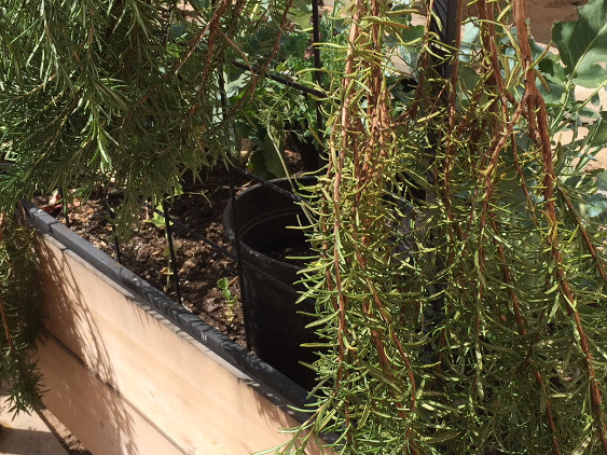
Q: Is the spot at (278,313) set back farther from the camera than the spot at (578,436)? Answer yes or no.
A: yes
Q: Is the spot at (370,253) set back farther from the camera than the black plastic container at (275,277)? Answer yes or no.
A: no
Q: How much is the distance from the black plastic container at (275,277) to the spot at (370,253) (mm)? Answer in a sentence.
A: That's roughly 439 millimetres.
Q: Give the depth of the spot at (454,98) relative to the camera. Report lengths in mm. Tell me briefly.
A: 1021 millimetres or so.
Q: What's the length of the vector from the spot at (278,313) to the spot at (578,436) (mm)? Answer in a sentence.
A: I get 486 millimetres.
